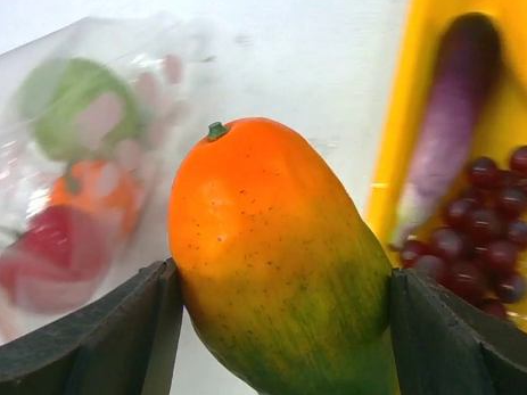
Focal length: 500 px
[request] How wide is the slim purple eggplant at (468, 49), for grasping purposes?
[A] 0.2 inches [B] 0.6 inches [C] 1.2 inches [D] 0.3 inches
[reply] C
